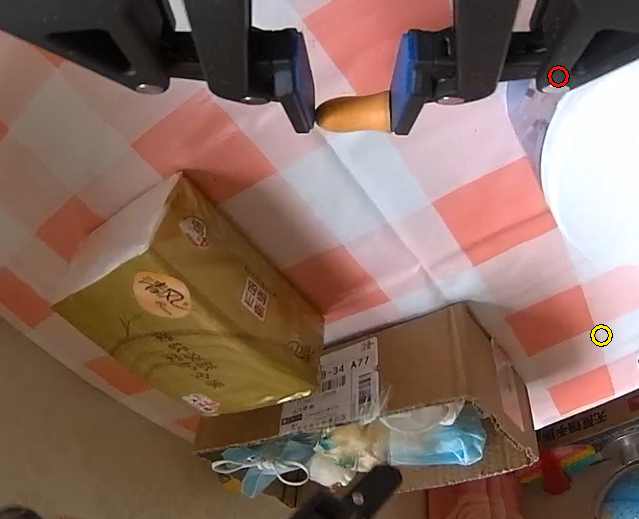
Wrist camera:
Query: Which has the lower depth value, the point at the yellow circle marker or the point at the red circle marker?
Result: The point at the red circle marker.
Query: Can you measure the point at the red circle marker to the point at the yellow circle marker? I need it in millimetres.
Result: 297 mm.
